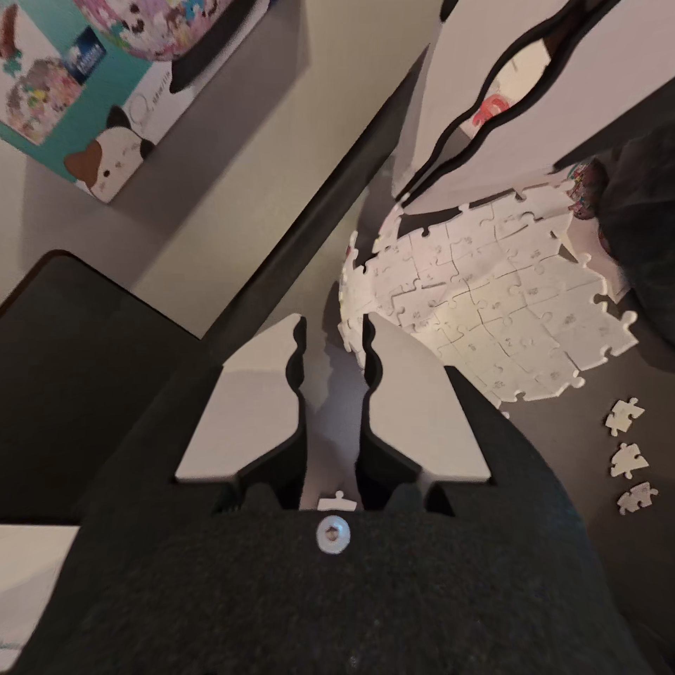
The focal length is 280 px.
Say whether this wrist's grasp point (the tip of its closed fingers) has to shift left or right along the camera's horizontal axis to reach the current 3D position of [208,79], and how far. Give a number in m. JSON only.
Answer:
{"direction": "left", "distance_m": 0.075}

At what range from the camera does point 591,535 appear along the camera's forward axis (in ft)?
0.850

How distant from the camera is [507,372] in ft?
0.555

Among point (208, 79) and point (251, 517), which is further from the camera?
point (208, 79)

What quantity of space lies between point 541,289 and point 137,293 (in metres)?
0.241

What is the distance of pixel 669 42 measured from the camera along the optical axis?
76 millimetres

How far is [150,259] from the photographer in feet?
0.564

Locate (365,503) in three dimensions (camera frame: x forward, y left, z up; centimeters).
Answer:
(21.2, -2.1, -12.5)

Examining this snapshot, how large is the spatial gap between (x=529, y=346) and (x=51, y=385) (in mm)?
281

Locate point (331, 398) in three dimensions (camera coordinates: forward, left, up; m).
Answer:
(0.201, 0.004, -0.043)

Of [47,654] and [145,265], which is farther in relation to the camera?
[145,265]

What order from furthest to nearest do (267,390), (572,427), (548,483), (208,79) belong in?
1. (572,427)
2. (208,79)
3. (267,390)
4. (548,483)

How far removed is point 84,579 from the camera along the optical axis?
47 millimetres

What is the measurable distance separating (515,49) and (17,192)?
24.3 cm

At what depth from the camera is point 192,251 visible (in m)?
0.176

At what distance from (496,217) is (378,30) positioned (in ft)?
0.499

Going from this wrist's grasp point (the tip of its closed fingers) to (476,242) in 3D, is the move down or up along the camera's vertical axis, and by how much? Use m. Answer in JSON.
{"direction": "up", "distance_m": 0.050}

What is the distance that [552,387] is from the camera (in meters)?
0.148

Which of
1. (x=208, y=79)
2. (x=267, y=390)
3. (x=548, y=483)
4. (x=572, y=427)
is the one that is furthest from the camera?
(x=572, y=427)

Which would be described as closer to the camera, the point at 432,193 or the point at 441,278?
the point at 432,193

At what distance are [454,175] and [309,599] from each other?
13.3cm

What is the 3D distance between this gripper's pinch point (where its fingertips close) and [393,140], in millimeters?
144

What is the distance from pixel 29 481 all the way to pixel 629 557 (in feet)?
1.602

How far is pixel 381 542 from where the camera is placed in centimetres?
4.8

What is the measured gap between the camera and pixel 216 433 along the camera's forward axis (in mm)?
71

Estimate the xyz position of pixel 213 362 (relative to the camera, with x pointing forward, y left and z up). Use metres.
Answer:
(0.184, 0.080, -0.016)

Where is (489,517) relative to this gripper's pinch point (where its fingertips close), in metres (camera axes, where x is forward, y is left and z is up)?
(-0.088, -0.031, -0.045)
